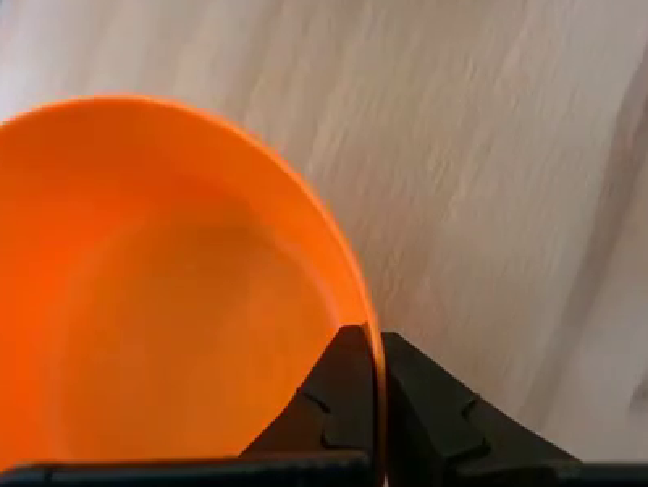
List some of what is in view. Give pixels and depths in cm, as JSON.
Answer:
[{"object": "plain orange mini bowl", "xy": [100, 322], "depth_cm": 15.0}]

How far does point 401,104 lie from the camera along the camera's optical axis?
0.998ft

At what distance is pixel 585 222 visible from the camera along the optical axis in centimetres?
26.9

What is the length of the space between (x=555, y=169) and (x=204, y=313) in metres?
0.211

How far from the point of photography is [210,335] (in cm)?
14.8

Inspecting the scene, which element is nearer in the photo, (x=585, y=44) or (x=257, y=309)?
(x=257, y=309)

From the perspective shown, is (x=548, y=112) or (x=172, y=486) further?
(x=548, y=112)

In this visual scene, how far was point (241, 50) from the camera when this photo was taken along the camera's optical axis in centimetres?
33.5

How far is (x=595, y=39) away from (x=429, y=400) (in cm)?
27.9

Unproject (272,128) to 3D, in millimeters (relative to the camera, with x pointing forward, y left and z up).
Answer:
(323, 31, 70)

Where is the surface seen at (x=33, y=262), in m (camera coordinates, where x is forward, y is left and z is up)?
(0.142, 0.079, -0.005)

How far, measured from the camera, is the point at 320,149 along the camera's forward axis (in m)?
0.313

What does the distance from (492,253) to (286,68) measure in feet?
0.544

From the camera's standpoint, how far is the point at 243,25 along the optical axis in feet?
1.105

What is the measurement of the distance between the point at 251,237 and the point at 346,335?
0.186ft

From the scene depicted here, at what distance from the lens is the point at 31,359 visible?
147 millimetres

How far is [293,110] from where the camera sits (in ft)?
1.052

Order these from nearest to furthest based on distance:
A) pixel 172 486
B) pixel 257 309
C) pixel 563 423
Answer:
pixel 172 486 → pixel 257 309 → pixel 563 423
